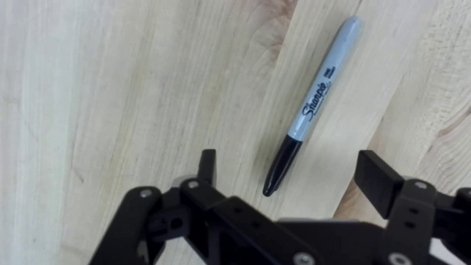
Query: how wide the marker at column 312, row 104 is?
Result: around 1.2 cm
Query: please estimate depth for the marker at column 312, row 104
Result: around 18.2 cm
Query: how long the marker at column 312, row 104 is?
Result: around 13.7 cm
